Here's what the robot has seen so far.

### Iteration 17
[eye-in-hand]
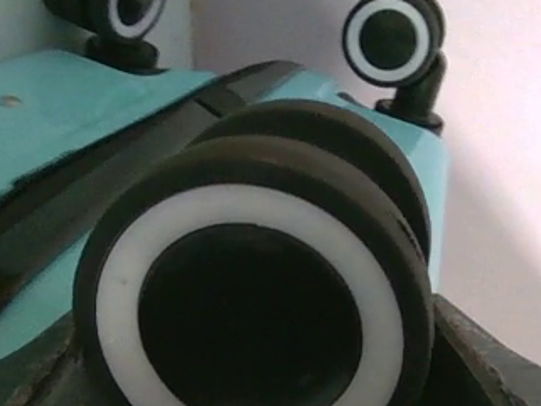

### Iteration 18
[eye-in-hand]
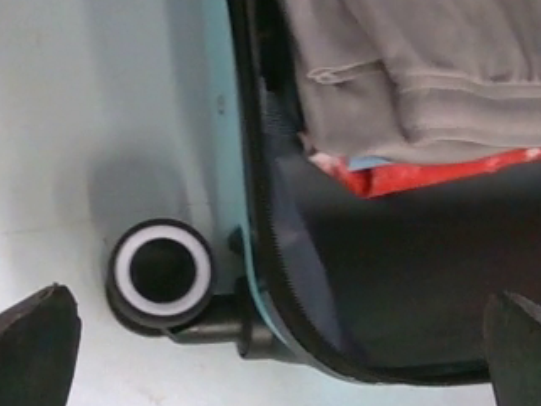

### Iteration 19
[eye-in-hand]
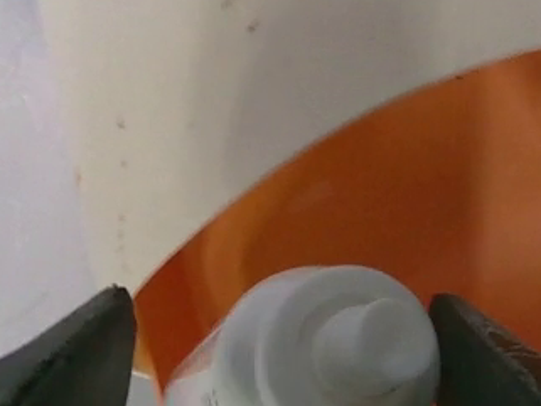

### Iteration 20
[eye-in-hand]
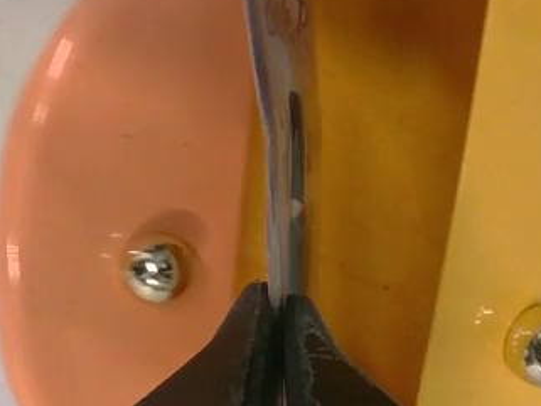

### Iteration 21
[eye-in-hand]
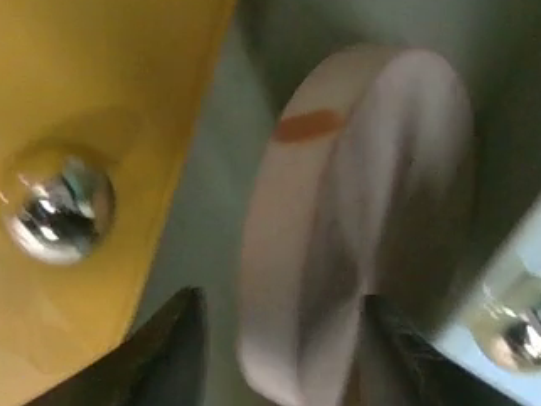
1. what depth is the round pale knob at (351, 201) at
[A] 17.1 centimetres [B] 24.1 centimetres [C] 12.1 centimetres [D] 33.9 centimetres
[C] 12.1 centimetres
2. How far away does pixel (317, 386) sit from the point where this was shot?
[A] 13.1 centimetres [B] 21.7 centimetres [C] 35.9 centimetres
[A] 13.1 centimetres
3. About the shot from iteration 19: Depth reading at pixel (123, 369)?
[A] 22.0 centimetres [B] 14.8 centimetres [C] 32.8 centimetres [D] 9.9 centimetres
[B] 14.8 centimetres
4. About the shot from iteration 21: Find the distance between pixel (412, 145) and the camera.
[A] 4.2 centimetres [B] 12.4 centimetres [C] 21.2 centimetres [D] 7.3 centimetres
[B] 12.4 centimetres
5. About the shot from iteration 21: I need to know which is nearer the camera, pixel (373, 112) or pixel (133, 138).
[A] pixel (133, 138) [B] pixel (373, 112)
[B] pixel (373, 112)
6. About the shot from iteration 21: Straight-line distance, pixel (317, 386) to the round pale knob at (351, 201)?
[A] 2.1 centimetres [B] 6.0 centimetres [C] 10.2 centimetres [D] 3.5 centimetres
[D] 3.5 centimetres
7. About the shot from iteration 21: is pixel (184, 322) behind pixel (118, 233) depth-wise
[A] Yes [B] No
[B] No
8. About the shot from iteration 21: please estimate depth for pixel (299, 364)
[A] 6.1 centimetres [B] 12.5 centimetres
[B] 12.5 centimetres
